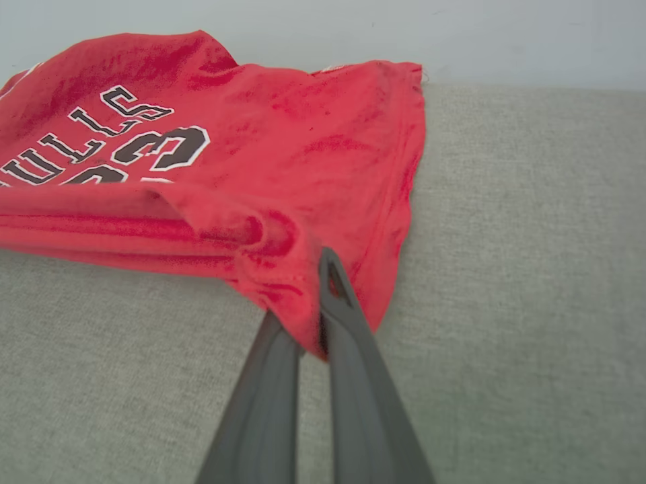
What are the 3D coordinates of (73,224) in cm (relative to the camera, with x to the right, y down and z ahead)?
(-11.8, -0.8, 14.7)

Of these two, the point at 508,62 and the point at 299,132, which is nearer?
the point at 299,132

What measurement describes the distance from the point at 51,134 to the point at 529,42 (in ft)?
1.582

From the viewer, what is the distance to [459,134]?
0.702 ft

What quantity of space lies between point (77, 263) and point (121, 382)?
3.16 inches

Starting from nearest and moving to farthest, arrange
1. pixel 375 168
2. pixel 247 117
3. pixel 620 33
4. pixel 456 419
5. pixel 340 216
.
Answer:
pixel 456 419
pixel 340 216
pixel 375 168
pixel 247 117
pixel 620 33

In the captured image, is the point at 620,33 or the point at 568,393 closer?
the point at 568,393

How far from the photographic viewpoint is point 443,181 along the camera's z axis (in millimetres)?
191

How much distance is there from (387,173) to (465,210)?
4.7cm

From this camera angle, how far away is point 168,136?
23.1 centimetres

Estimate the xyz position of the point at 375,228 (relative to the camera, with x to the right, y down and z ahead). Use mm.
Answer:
(26, -7, 167)

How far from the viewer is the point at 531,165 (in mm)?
193

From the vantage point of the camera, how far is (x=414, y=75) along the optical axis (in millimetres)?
265

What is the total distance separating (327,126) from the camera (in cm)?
21.8

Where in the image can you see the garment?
(150,174)

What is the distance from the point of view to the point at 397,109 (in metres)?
0.234

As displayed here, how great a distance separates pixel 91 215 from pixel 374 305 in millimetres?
134

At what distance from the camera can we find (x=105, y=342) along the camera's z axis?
15.3cm
